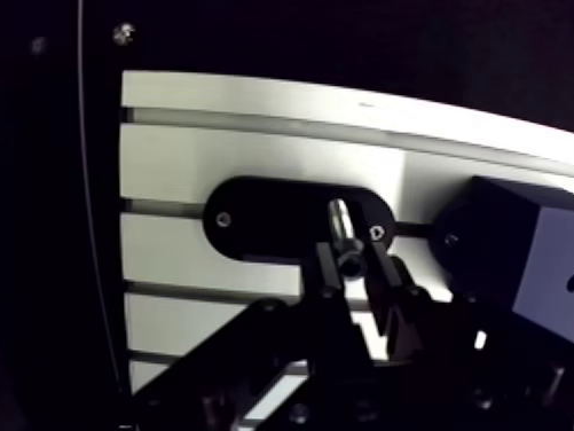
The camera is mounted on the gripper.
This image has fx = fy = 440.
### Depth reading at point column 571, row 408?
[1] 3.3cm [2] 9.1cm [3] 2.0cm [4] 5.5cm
[2]

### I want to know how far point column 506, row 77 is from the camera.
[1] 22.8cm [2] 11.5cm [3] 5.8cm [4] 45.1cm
[1]

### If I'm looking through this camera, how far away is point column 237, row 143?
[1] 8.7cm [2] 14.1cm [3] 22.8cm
[3]

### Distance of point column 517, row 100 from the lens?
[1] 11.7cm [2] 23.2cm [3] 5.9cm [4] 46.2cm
[2]

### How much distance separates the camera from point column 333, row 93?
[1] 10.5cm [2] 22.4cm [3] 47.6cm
[2]

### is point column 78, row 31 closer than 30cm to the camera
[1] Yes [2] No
[1]

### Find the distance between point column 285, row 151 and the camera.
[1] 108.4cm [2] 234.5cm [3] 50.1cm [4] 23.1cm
[4]

